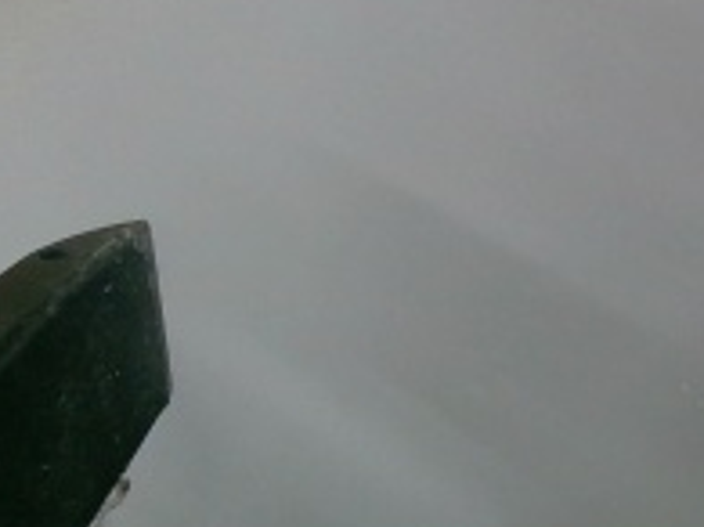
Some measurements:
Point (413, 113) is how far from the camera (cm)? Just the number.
13.7
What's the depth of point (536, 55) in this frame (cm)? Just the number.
13.3
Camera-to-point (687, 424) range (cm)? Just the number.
11.0
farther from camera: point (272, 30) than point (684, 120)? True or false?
True.
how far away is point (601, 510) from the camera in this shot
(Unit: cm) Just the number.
11.1
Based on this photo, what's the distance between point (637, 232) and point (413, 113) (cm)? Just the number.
4.4
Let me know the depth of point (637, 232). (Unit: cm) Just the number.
11.9
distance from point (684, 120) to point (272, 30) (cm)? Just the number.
7.8
